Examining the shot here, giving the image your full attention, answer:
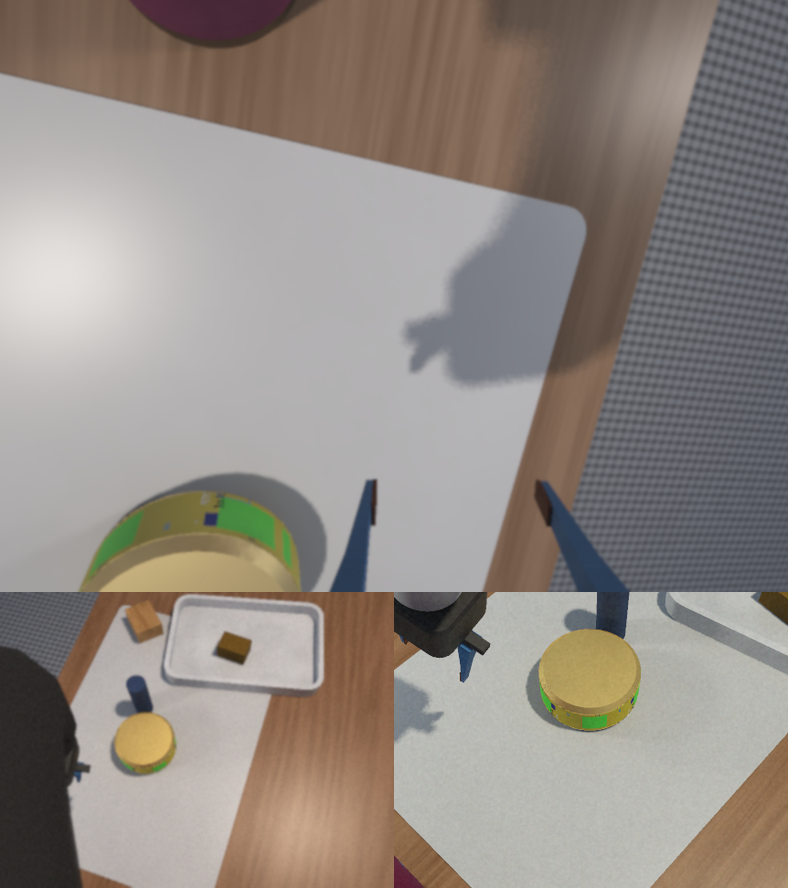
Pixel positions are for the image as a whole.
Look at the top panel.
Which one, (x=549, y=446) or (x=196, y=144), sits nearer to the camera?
(x=196, y=144)

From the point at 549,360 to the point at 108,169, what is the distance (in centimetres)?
19.7

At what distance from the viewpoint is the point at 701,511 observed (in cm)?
116.3

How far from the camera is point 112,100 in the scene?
181 mm

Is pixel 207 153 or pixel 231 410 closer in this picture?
pixel 207 153

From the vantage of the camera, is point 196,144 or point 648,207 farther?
point 648,207

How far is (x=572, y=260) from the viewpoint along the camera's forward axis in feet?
0.773

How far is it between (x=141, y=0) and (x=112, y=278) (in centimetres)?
9.6

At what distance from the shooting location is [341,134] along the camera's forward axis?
202 millimetres

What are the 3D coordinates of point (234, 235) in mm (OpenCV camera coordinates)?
(-60, -22, 201)

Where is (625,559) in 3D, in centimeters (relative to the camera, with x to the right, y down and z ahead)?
(50.6, 57.5, 114.5)

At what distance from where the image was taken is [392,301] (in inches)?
8.72

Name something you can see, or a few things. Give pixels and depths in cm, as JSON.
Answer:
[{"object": "can", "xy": [193, 564], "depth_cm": 19.2}]

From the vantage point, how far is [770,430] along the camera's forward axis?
45.17 inches

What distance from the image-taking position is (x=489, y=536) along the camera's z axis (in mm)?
264

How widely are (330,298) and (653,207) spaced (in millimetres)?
151

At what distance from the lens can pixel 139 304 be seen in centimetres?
19.9

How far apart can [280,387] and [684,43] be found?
0.223m
